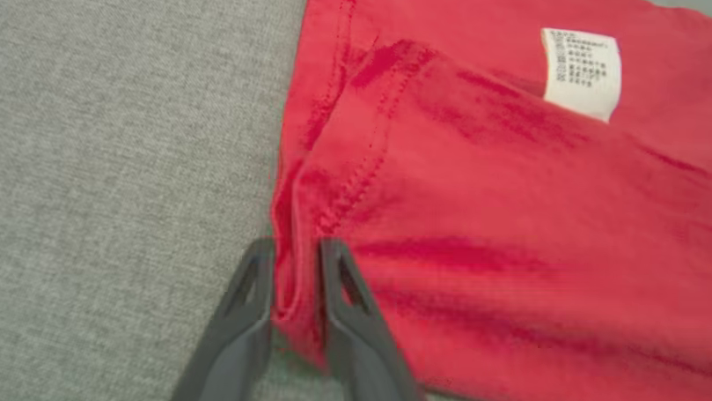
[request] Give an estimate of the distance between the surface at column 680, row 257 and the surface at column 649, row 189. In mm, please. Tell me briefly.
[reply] Around 27 millimetres.
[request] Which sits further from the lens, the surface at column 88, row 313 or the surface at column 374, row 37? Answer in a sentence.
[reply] The surface at column 374, row 37 sits farther back.
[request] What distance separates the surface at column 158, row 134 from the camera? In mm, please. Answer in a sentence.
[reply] The depth is 118 millimetres.
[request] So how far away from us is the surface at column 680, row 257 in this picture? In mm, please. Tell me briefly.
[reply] Roughly 157 millimetres from the viewpoint.
